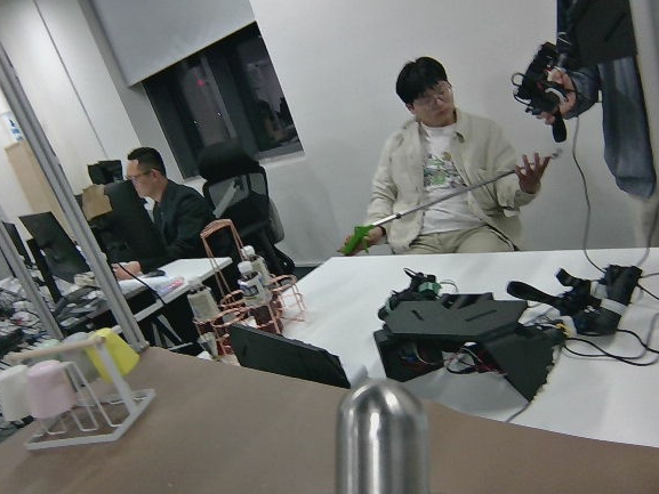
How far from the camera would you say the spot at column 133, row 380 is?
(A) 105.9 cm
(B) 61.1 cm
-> A
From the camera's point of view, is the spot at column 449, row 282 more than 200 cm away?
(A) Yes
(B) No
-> B
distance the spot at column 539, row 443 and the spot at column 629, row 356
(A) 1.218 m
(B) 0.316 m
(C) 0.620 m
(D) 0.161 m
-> B
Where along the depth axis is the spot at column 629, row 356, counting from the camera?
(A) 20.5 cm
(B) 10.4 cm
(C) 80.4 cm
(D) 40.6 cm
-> C
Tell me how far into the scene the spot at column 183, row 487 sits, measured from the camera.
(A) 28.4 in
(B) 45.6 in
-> A
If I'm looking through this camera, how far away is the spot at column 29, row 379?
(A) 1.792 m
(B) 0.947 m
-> B
